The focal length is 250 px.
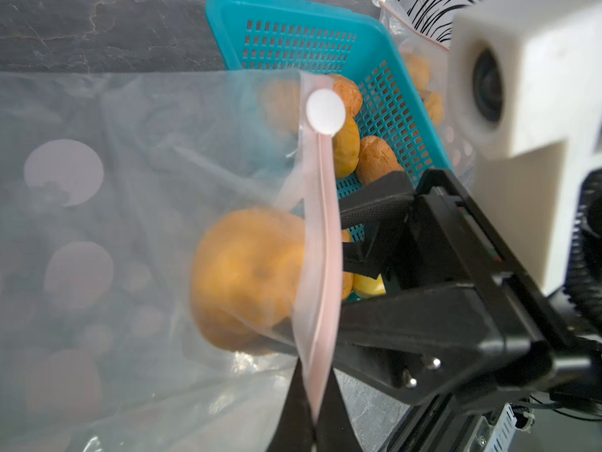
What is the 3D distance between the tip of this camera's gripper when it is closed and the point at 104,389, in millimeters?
207

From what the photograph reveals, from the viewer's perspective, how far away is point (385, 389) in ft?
0.358

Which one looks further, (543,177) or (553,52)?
(543,177)

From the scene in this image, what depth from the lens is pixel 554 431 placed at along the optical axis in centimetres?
44.9

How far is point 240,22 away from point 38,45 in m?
0.194

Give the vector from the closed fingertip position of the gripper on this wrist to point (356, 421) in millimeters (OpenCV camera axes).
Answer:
(61, 164, 197)

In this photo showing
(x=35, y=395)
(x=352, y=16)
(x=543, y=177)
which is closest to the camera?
(x=543, y=177)

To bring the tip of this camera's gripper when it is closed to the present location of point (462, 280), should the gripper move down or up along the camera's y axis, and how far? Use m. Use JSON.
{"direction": "up", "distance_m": 0.033}

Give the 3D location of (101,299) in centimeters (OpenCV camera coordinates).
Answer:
(-16.6, 5.7, 21.8)

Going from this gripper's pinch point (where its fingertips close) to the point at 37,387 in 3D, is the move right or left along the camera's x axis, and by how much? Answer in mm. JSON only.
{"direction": "left", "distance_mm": 196}

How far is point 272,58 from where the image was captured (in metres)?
0.309

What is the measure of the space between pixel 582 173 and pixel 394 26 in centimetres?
36.6

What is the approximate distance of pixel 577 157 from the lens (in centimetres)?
5.8

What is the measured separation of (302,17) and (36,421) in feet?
1.347

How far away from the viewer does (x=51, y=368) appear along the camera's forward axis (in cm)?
19.7

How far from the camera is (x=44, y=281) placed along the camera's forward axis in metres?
0.207

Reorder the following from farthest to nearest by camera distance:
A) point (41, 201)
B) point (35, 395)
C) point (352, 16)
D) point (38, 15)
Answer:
point (352, 16), point (38, 15), point (41, 201), point (35, 395)

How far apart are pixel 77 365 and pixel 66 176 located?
5.87 inches

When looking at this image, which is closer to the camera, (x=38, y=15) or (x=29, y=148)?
(x=29, y=148)

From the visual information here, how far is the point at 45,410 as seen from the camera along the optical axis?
0.190 metres

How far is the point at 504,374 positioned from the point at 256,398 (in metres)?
0.231

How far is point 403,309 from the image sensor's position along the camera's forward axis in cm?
8.6

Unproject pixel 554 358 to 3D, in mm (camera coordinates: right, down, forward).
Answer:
(77, 38, 73)

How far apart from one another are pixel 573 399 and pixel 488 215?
43.0 centimetres

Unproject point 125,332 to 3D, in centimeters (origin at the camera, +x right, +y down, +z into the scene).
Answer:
(-14.8, 8.5, 22.0)

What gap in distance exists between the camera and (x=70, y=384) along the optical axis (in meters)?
0.199

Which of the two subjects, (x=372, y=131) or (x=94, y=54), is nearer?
(x=94, y=54)
